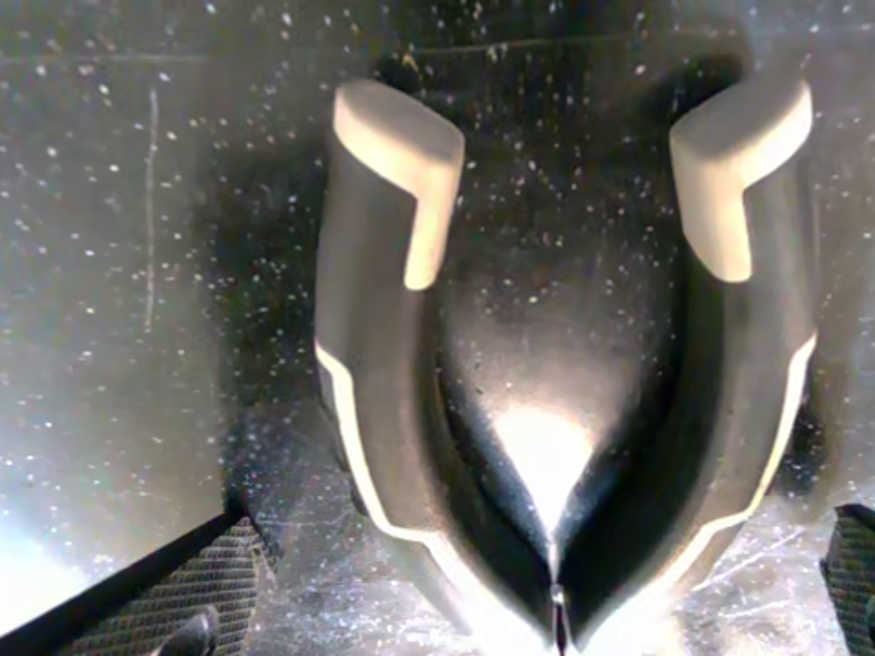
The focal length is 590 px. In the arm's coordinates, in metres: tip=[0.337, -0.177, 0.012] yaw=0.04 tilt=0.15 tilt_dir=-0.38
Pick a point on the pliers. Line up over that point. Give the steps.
Pliers: at (361, 381)
Spot straight below the gripper: (528, 548)
Error right in the image ≈ -0.018 m
Error up in the image ≈ 0.043 m
Image right, in the arm's axes = (cos(yaw), sin(yaw)) = (cos(0.04), sin(0.04)) = (0.999, 0.040)
Image up, in the arm's axes = (-sin(yaw), cos(yaw)) = (-0.040, 0.999)
Move = error right × image right + error up × image up = -0.018 × (0.999, 0.040) + 0.043 × (-0.040, 0.999) = (-0.020, 0.042) m
Target = tip + move = (0.337, -0.177) + (-0.020, 0.042) = (0.317, -0.135) m
Distance to move = √((-0.020)² + 0.042²) = 0.047 m
Already lined up (within 0.02 m)? 0.047 ≥ 0.02, so no
